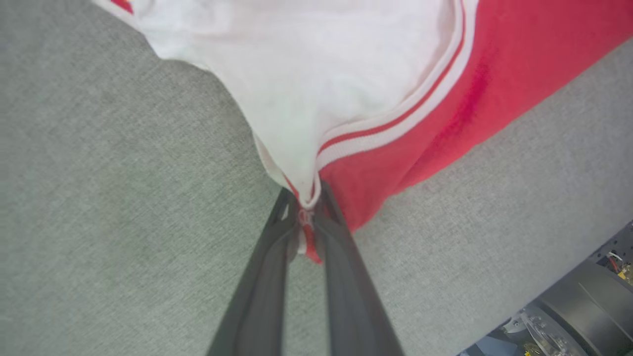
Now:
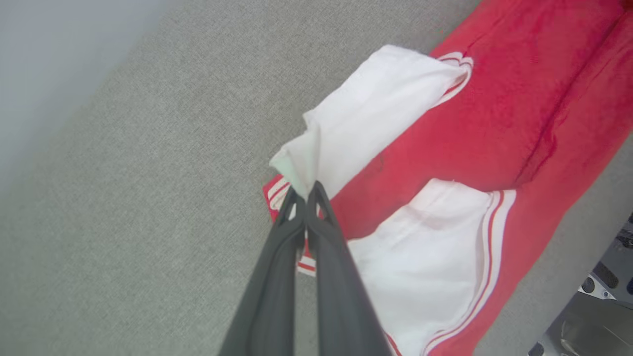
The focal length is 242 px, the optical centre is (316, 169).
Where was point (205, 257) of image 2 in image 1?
[97, 111]
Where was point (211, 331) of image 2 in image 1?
[108, 235]
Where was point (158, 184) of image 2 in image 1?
out of view
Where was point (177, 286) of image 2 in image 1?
[48, 156]
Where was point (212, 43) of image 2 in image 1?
out of view
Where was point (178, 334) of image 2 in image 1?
[53, 233]
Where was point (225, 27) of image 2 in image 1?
out of view
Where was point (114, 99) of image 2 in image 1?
out of view
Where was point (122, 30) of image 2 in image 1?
out of view
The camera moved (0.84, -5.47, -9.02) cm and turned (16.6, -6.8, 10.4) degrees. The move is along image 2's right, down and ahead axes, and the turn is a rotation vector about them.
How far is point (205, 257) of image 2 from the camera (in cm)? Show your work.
Match in image 1: (97, 111)
Lens distortion: too large to triangulate
Estimated depth: about 21.4 cm
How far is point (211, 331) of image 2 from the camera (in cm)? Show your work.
Match in image 1: (108, 235)
Lens distortion: too large to triangulate
Estimated depth: about 20.5 cm
